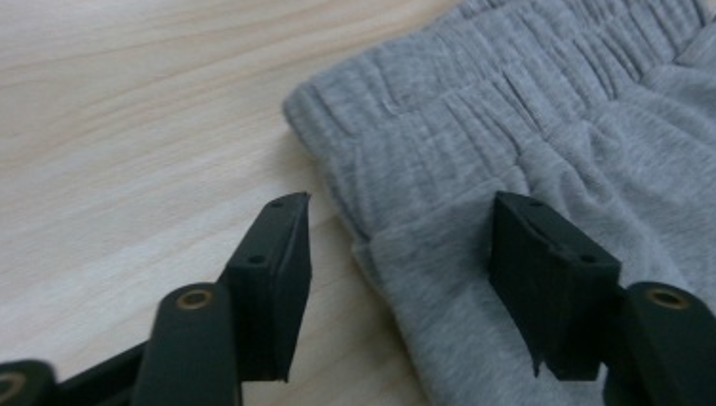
What is the depth value of pixel [181, 191]?
a) 12.5 cm
b) 26.7 cm
Answer: a) 12.5 cm
Of the two, pixel [193, 366] and pixel [229, 52], which one is farther back?
a) pixel [229, 52]
b) pixel [193, 366]
Answer: a) pixel [229, 52]
Quick one: depth of pixel [136, 107]?
a) 12.8 cm
b) 19.1 cm
c) 28.4 cm
d) 8.6 cm
Answer: a) 12.8 cm
Which has the lower depth value, pixel [676, 86] or pixel [214, 305]?
a) pixel [214, 305]
b) pixel [676, 86]
Answer: a) pixel [214, 305]
Camera-to-pixel [218, 235] range?
a) 7.0 cm
b) 12.4 cm
c) 21.9 cm
d) 38.6 cm
Answer: b) 12.4 cm
